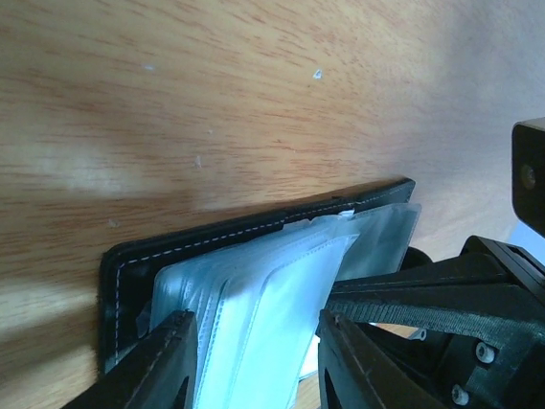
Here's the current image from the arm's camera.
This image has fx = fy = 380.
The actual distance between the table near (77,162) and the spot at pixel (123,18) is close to 27mm.
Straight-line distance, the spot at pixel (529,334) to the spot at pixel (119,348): 124mm.
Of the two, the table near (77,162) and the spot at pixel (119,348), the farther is the spot at pixel (119,348).
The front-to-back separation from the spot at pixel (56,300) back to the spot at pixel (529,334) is 47mm.
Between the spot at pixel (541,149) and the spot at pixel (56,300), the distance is 157mm.
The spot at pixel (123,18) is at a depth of 62mm.
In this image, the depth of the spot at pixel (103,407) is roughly 54mm.
